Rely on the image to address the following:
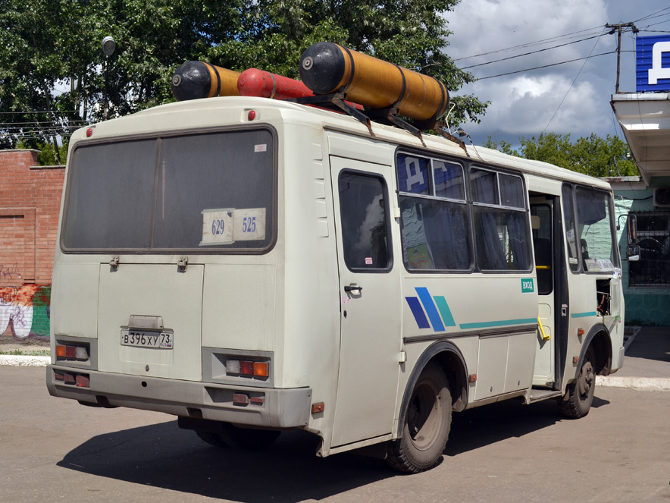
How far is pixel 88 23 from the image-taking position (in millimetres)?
24345

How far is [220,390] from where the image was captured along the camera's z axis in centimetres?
533

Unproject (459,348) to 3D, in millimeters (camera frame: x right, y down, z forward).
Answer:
(1062, 827, 6877)

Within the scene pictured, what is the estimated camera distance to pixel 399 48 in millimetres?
21159

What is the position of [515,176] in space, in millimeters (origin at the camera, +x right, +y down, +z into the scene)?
(1837, -766, 8238)

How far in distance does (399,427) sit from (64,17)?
79.8 ft

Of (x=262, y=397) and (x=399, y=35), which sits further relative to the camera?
(x=399, y=35)

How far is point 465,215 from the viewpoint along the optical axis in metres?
7.24

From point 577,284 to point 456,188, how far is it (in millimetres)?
2724

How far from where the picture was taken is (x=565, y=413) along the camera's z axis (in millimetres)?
9529

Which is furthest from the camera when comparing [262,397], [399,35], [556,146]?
[556,146]

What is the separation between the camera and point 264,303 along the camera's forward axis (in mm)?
5257

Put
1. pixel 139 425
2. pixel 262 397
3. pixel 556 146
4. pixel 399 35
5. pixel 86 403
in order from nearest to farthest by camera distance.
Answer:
pixel 262 397 < pixel 86 403 < pixel 139 425 < pixel 399 35 < pixel 556 146

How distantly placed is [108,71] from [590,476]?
909 inches

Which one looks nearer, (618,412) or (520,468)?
(520,468)

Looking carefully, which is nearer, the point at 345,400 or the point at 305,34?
the point at 345,400

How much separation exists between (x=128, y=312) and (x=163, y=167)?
1.09 meters

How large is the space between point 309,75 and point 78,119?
26.7 metres

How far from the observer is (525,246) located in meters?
8.21

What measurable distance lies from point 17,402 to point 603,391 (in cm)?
810

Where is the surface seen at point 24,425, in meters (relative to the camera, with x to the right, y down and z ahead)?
(-3.31, 1.86, 8.60)

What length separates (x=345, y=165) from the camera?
5801mm

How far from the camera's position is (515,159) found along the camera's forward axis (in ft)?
27.2
